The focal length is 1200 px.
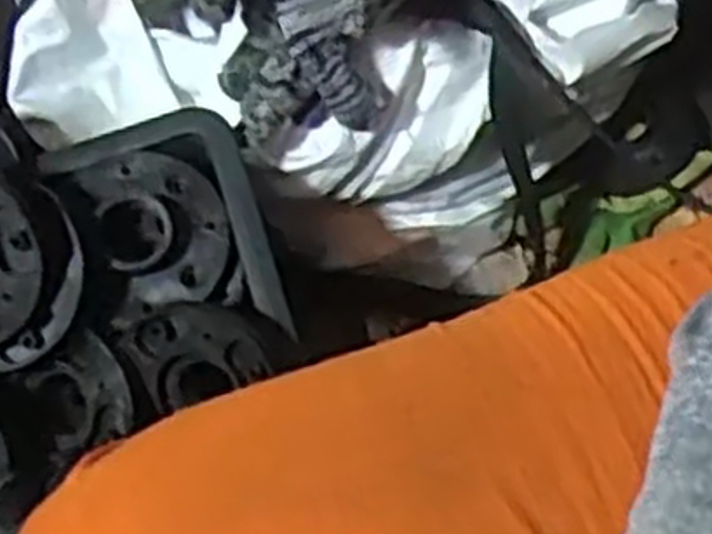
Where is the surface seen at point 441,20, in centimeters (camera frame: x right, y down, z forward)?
(5.1, -14.6, 70.4)

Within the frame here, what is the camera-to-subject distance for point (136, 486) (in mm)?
419

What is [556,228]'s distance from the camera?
870 mm

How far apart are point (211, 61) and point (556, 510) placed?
0.443m

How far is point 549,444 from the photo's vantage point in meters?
0.418

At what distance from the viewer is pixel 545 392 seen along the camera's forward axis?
427mm

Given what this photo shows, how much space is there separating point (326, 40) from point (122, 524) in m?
0.330

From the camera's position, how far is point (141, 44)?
77.2cm

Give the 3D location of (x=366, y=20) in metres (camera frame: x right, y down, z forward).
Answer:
(0.006, -0.124, 0.600)

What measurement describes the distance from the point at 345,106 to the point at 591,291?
0.803ft

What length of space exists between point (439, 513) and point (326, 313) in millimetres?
481

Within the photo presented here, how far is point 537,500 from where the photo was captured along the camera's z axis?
41.7 centimetres

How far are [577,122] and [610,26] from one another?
80mm

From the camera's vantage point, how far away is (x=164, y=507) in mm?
411

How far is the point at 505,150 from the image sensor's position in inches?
30.45

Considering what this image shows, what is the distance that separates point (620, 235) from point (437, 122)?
0.217 metres

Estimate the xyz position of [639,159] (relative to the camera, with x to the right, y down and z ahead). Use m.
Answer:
(0.207, -0.079, 0.855)

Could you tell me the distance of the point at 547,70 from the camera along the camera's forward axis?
714 millimetres
